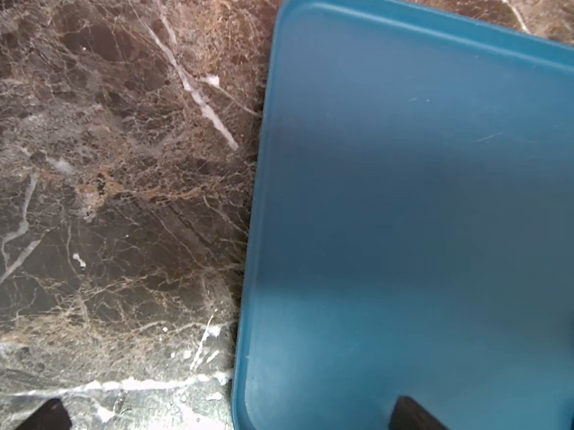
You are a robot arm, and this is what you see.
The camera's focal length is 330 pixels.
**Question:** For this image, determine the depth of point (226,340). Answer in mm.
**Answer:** 184mm.

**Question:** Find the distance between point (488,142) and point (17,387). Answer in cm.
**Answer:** 31.6cm.

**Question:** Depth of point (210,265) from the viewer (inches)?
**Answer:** 7.3in.

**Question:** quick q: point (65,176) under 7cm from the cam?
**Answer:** No.

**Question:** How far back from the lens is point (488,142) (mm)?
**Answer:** 253mm.

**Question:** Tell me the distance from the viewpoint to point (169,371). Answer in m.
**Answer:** 0.171m.

